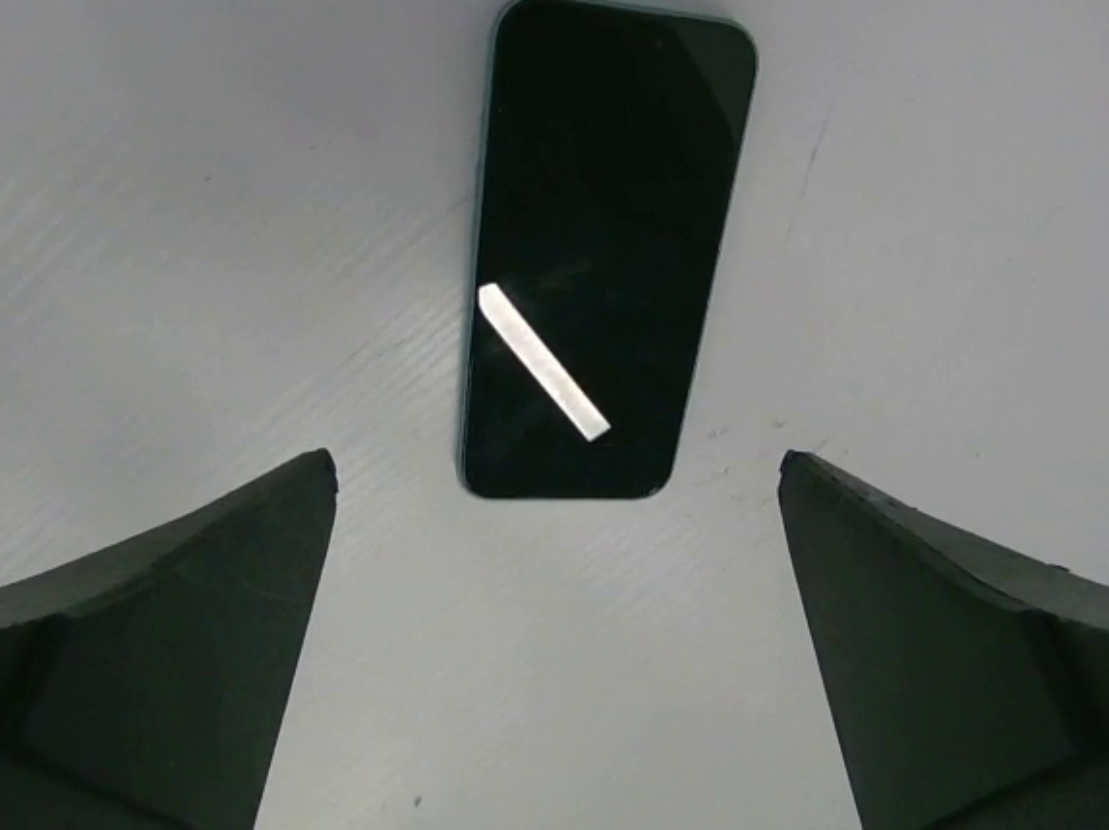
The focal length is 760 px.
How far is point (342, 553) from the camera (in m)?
0.25
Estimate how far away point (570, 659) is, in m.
0.29
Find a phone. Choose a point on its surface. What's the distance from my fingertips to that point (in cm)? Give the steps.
Where the fingertips would meet: pixel (556, 466), depth ≈ 14.9 cm
Phone: pixel (605, 251), depth ≈ 21.7 cm
Forward = object depth - fingertip depth = 21.7 - 14.9 = 6.8 cm
Right of the fingertips ≈ 1.3 cm
Down from the fingertips ≈ -5.3 cm
Distance = √(forward² + right² + down²) = √(6.8² + 1.3² + (-5.3)²) = 8.7 cm
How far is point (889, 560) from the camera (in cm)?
9.9
